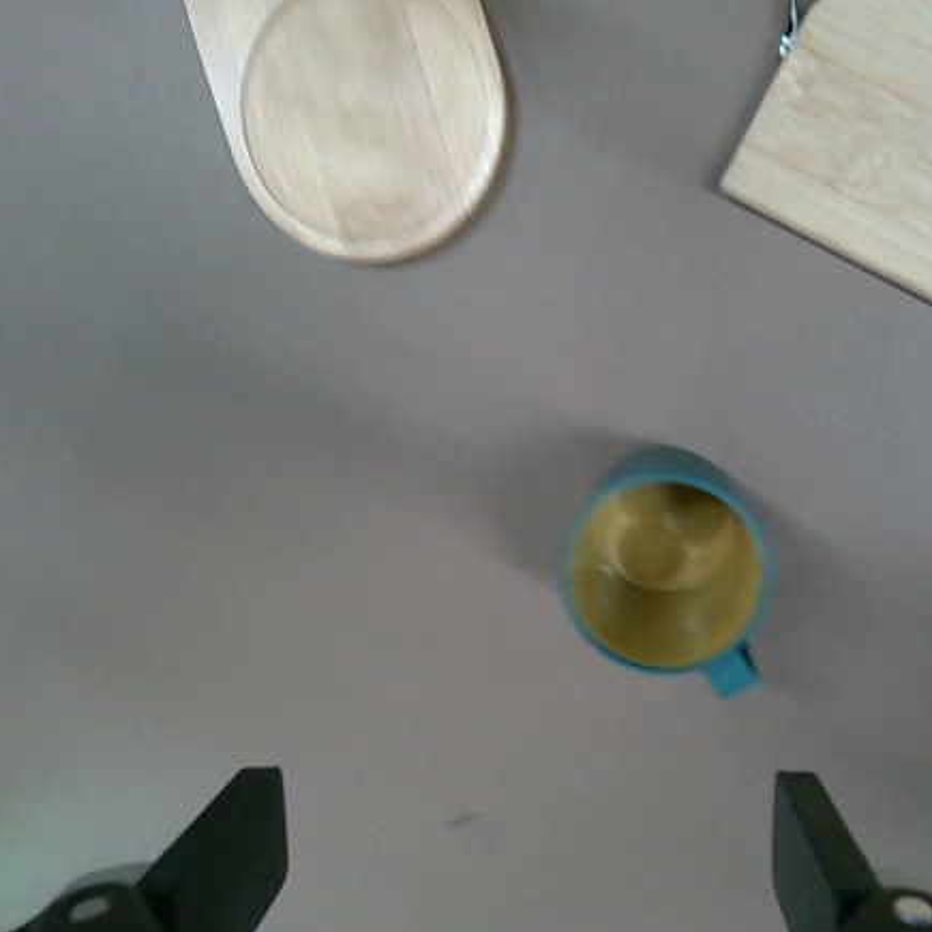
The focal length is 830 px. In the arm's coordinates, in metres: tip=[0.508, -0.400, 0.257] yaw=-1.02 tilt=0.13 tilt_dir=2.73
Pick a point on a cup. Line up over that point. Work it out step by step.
Cup: pixel (667, 558)
Going straight down, the gripper lands at: (618, 540)
Error right in the picture ≈ 0.025 m
Error up in the picture ≈ -0.009 m
Picture right, in the arm's axes = (cos(yaw), sin(yaw)) = (cos(-1.02), sin(-1.02)) = (0.523, -0.852)
Picture up, in the arm's axes = (-sin(yaw), cos(yaw)) = (0.852, 0.523)
Move = error right × picture right + error up × picture up = 0.025 × (0.523, -0.852) + (-0.009) × (0.852, 0.523) = (0.005, -0.026) m
Target = tip + move = (0.508, -0.400) + (0.005, -0.026) = (0.513, -0.426) m
Length of the move = √(0.005² + (-0.026)²) = 0.026 m
Lined up before the move (within 0.02 m)? 0.026 ≥ 0.02, so no
